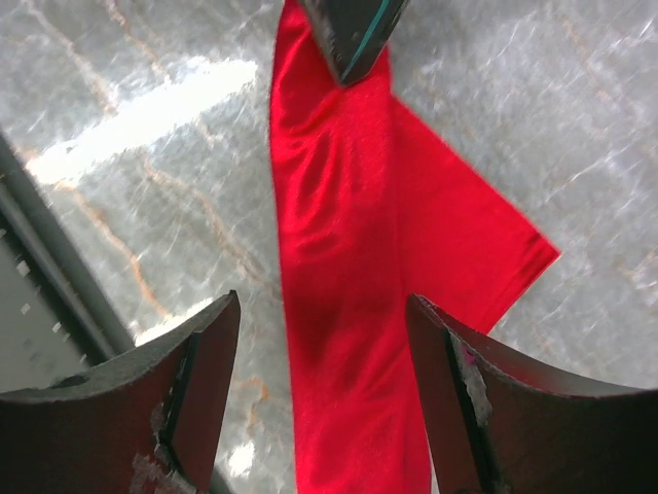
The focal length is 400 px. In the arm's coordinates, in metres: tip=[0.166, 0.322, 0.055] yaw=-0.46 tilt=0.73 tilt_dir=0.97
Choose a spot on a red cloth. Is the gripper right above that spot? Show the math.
Red cloth: at (387, 218)
Spot straight below the gripper: (312, 281)
Offset right in the image ≈ 0.034 m
Offset up in the image ≈ 0.028 m
Image right, in the arm's axes = (cos(yaw), sin(yaw)) = (cos(-0.46), sin(-0.46)) = (0.896, -0.444)
Image up, in the arm's axes = (-sin(yaw), cos(yaw)) = (0.444, 0.896)
Move = offset right · image right + offset up · image up = 0.034 · (0.896, -0.444) + 0.028 · (0.444, 0.896) = (0.043, 0.010) m
Goal = tip + move = (0.166, 0.322) + (0.043, 0.010) = (0.209, 0.332) m
Distance to move = √(0.043² + 0.010²) = 0.044 m
Lined up (within 0.02 m)? 0.044 ≥ 0.02, so no
